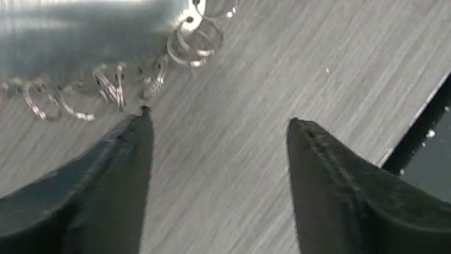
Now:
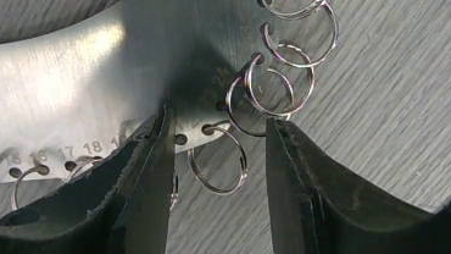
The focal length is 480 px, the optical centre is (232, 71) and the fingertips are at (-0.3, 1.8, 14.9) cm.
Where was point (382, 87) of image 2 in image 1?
[263, 53]
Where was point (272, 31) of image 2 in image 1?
[199, 3]
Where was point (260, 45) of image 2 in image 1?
[192, 11]
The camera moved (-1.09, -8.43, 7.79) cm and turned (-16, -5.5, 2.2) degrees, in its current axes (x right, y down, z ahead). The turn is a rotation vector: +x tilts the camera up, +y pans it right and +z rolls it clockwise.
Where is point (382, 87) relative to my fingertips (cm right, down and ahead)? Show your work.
In image 1: (263, 53)
Lens distortion: small
Corrected for the turn = (263, 53) rotated by (16, 5.5, -2.2) degrees = (309, -90)
Disparity in y = -90 - 87 = -177 px
Pixels from centre = -90 - 71 = -161 px
Depth = (focal length * move down - pixels from centre * move ahead) / disparity = (480 * (-8.43) - (-161) * 7.79) / (-177) = (-4046.4 - (-1254.19)) / (-177) = -2792.21 / (-177) = 15.8 cm
Right of the camera = (x - centre x) * depth / focal length = (382 - 232) * 15.8 / 480 = 4.9 cm
Down from the camera = (y - centre y) * depth / focal length = (87 - 71) * 15.8 / 480 = 0.5 cm
From the fingertips = (right, down, depth) - fingertips = (4.9, 0.5, 15.8) - (-0.3, 1.8, 14.9) = (5.2, -1.3, 0.9) cm
Between the fingers? no
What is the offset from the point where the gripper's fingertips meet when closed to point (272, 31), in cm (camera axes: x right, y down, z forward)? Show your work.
In image 1: (199, 3)
Lens distortion: small
Corrected for the turn = (199, 3) rotated by (16, 5.5, -2.2) degrees = (239, -142)
Disparity in y = -142 - 31 = -173 px
Pixels from centre = -142 - 71 = -213 px
Depth = (focal length * move down - pixels from centre * move ahead) / disparity = (480 * (-8.43) - (-213) * 7.79) / (-173) = (-4046.4 - (-1659.27)) / (-173) = -2387.13 / (-173) = 13.8 cm
Right of the camera = (x - centre x) * depth / focal length = (272 - 232) * 13.8 / 480 = 1.1 cm
Down from the camera = (y - centre y) * depth / focal length = (31 - 71) * 13.8 / 480 = -1.1 cm
From the fingertips = (right, down, depth) - fingertips = (1.1, -1.1, 13.8) - (-0.3, 1.8, 14.9) = (1.4, -2.9, -1.1) cm
Between the fingers? no
